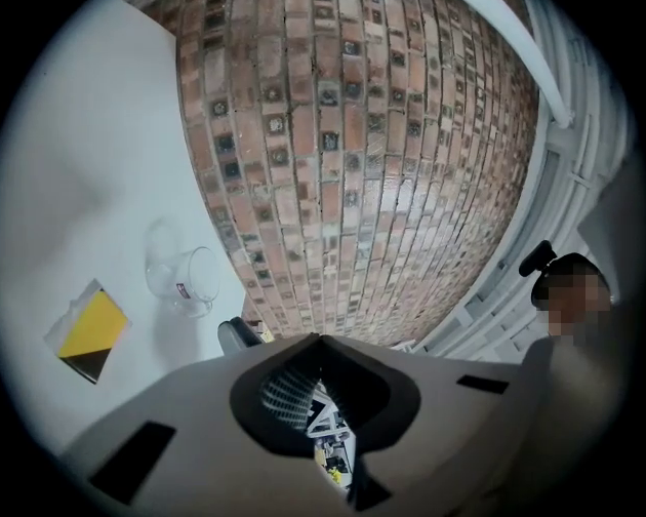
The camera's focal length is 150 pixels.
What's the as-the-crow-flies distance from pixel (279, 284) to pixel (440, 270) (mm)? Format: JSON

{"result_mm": 988}

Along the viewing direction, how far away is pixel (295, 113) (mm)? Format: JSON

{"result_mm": 305}

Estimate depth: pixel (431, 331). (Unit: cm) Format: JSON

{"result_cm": 186.1}

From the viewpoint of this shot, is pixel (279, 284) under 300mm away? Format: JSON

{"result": false}

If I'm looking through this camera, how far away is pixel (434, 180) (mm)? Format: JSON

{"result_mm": 489}

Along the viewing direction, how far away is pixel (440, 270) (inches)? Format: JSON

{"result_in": 34.8}

